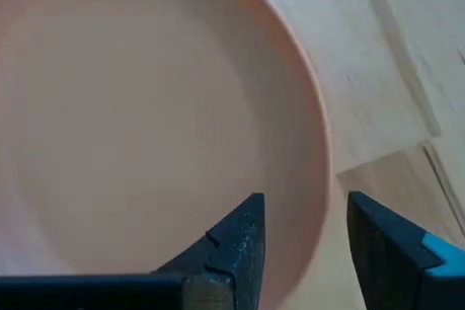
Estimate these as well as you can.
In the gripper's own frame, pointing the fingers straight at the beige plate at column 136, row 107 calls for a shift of 7.8 cm to the left and 2.0 cm up.
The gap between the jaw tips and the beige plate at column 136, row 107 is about 9.8 cm.
